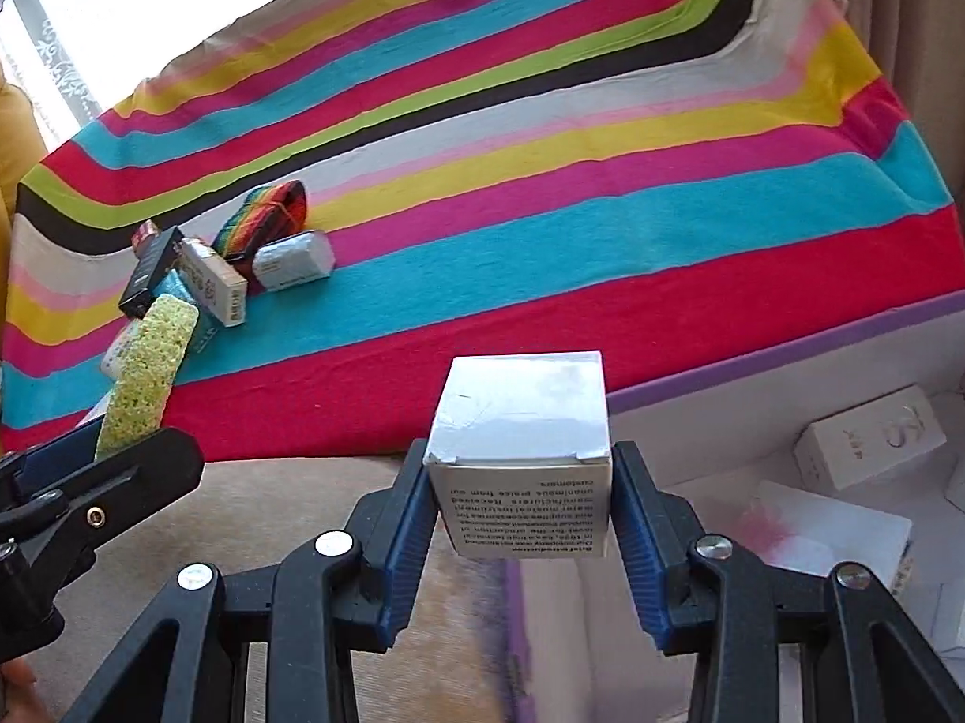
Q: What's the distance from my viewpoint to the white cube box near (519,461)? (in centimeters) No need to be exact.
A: 10 cm
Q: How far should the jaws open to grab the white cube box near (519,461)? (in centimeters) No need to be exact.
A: 4 cm
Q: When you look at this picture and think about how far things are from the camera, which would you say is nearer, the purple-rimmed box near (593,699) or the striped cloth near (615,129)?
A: The purple-rimmed box
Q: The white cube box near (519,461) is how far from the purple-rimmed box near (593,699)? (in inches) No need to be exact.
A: 7 in
